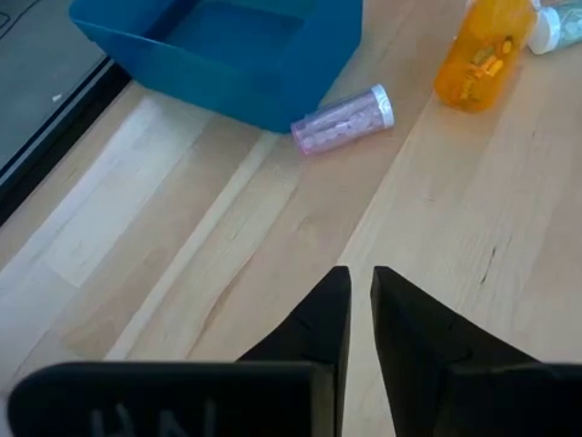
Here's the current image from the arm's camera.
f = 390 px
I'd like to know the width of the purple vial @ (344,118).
~24 mm
